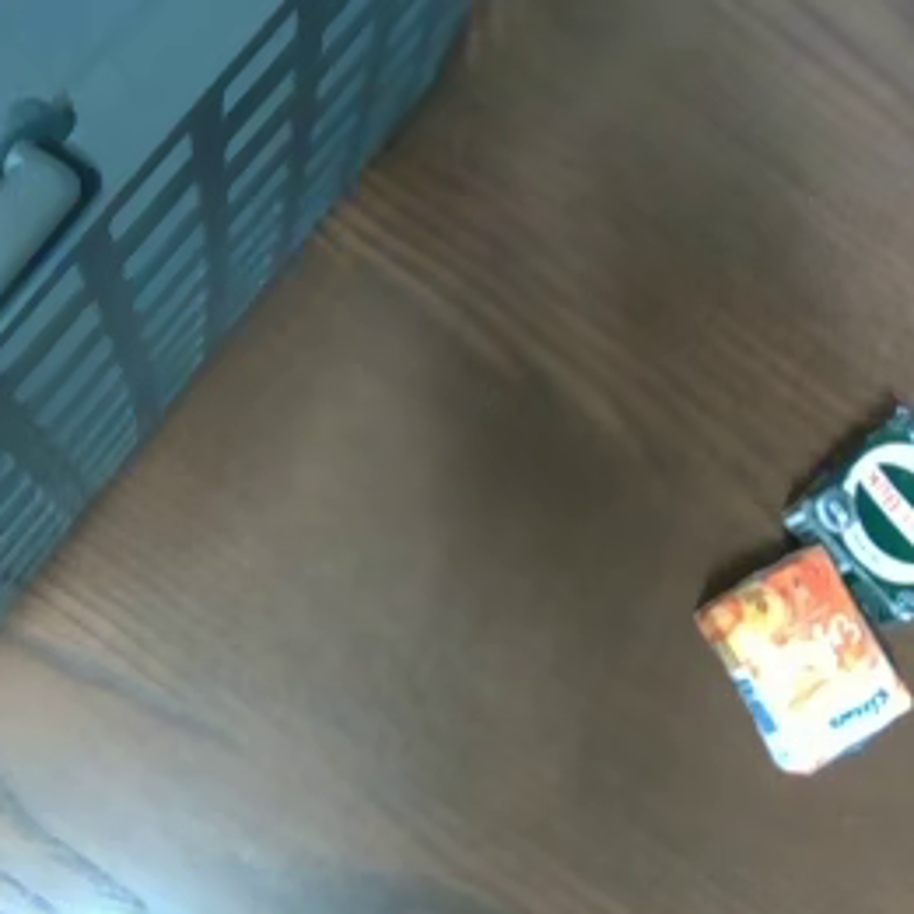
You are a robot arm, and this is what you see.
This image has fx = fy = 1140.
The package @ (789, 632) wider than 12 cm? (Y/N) N.
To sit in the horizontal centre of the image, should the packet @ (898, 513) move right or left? Left.
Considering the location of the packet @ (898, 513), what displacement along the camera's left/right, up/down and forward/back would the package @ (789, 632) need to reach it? Right 4.9 cm, up 4.7 cm, forward 2.1 cm.
